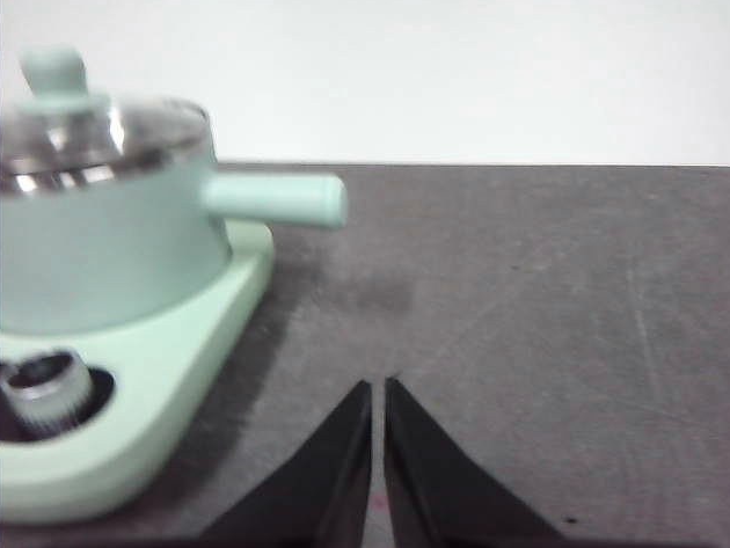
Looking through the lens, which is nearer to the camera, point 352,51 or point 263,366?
point 263,366

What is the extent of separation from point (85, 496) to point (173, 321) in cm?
10.4

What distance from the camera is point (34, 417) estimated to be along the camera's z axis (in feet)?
0.74

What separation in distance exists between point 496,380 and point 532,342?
5.1cm

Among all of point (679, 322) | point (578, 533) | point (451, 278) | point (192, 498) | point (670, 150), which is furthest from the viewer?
point (670, 150)

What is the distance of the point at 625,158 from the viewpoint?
0.68 meters

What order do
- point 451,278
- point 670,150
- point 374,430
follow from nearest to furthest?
1. point 374,430
2. point 451,278
3. point 670,150

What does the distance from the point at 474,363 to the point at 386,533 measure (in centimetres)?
13.5

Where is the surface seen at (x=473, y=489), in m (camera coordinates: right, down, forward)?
(0.016, 0.031, 0.076)

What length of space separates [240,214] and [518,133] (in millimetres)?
489

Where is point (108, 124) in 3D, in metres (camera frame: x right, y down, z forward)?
(-0.151, -0.088, 0.312)

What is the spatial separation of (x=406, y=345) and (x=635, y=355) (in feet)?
0.50

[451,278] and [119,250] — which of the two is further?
[451,278]

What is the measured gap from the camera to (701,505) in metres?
0.25

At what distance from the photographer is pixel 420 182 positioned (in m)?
0.66

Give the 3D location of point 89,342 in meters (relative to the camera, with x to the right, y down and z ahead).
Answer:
(-0.147, 0.037, 0.284)

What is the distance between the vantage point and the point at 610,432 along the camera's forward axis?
289 mm

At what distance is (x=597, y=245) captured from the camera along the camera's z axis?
489 millimetres

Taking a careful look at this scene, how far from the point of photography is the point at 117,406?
24.1cm

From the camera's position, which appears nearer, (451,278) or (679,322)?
(679,322)

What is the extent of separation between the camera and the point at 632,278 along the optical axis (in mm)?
433

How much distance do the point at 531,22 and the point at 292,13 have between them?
29.2cm

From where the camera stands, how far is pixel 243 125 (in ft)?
2.39
